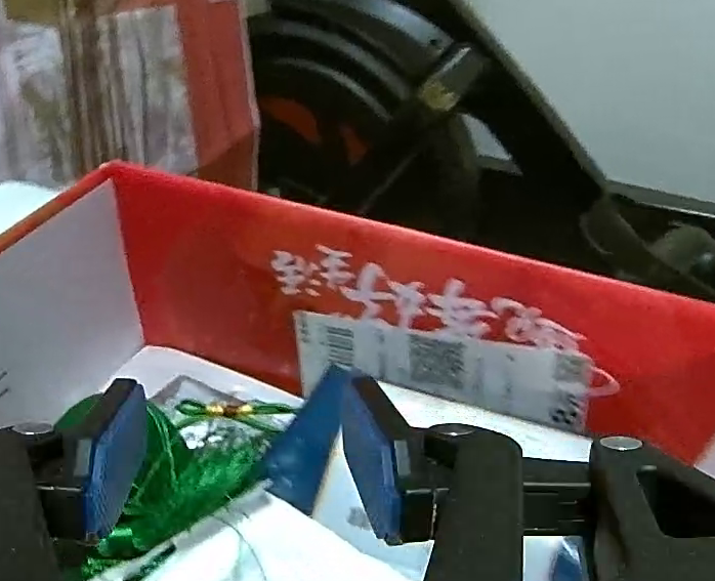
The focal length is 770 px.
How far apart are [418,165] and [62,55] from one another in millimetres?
430

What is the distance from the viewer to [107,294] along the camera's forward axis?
1.165ft

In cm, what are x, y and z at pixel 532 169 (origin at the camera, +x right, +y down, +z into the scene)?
(19.9, -13.2, 84.1)

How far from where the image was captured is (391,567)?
0.25m

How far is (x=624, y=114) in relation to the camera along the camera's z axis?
39.77 inches

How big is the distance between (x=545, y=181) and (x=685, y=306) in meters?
0.59

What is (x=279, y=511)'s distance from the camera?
268mm

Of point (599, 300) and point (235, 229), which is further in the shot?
point (235, 229)

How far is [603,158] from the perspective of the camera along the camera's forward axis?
3.469 ft

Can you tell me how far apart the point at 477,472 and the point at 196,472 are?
18.9 cm

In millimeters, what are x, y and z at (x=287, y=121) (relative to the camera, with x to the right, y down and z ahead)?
(-87, -211, 942)

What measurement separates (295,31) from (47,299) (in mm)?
636

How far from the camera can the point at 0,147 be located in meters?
0.58

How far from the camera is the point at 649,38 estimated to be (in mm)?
939

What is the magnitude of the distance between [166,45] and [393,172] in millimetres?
312

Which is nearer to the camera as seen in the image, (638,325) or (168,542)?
(168,542)

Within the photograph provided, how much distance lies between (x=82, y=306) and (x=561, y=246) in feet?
2.08

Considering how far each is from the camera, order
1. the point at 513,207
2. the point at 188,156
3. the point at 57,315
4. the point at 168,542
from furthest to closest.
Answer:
the point at 513,207, the point at 188,156, the point at 57,315, the point at 168,542

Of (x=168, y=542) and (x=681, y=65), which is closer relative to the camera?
(x=168, y=542)

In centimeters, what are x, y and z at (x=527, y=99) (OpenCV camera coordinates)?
(18.9, -20.3, 80.5)

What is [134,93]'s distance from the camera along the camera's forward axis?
26.96 inches

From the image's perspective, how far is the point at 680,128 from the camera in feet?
3.20

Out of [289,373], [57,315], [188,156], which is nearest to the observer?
[57,315]
